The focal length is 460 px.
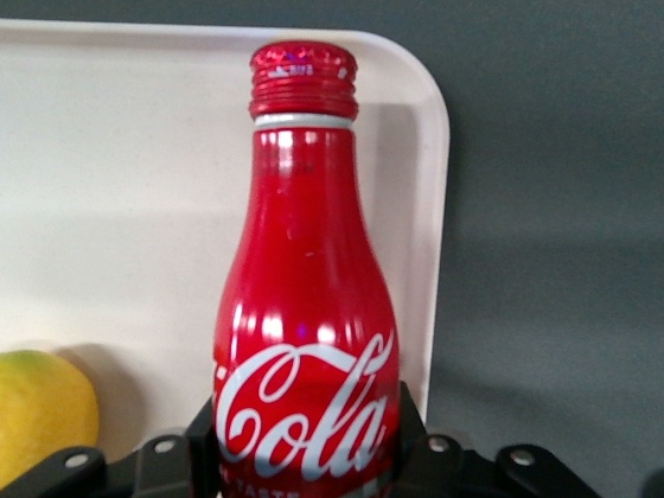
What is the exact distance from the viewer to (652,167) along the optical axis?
0.163 m

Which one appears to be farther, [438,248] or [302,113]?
[438,248]

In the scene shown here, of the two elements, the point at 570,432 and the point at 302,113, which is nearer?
the point at 302,113

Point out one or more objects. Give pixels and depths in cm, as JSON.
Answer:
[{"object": "coke bottle", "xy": [305, 329], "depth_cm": 10.4}, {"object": "lemon", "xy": [17, 423], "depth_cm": 14.8}]

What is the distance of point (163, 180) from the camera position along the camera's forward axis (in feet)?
0.580

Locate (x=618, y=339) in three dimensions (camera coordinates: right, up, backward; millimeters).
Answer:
(108, -34, -170)

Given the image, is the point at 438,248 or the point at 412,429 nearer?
the point at 412,429

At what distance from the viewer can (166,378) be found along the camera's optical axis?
0.606 feet

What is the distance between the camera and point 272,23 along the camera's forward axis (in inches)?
6.62

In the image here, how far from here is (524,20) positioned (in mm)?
162

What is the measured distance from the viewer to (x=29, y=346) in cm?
18.7

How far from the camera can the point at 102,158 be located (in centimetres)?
17.7

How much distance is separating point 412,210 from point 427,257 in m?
0.018

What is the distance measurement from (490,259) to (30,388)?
168 mm

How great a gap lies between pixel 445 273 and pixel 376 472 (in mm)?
82

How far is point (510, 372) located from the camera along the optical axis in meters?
0.174

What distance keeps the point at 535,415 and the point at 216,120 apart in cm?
16.7

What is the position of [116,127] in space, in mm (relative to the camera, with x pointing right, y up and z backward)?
(-83, 47, -176)
